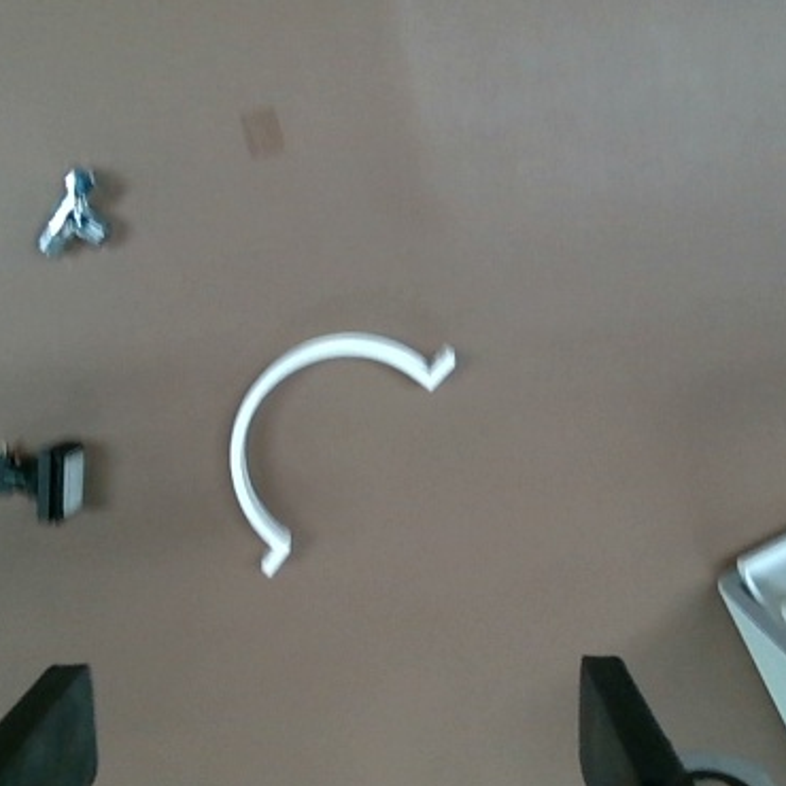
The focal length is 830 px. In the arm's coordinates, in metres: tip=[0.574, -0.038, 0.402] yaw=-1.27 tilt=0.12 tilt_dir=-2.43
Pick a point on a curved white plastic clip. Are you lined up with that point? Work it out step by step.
Curved white plastic clip: pixel (351, 345)
Going straight down, the gripper lands at: (347, 341)
Gap right in the picture ≈ 0.002 m
Gap up in the picture ≈ -0.003 m
Picture right, in the arm's axes = (cos(yaw), sin(yaw)) = (cos(-1.27), sin(-1.27)) = (0.296, -0.955)
Picture up, in the arm's axes = (-sin(yaw), cos(yaw)) = (0.955, 0.296)
Move = gap right × picture right + gap up × picture up = 0.002 × (0.296, -0.955) + (-0.003) × (0.955, 0.296) = (-0.002, -0.003) m
Goal = tip + move = (0.574, -0.038) + (-0.002, -0.003) = (0.572, -0.041) m
Distance to move = √((-0.002)² + (-0.003)²) = 0.004 m
Lined up (within 0.02 m)? 0.004 < 0.02, so yes
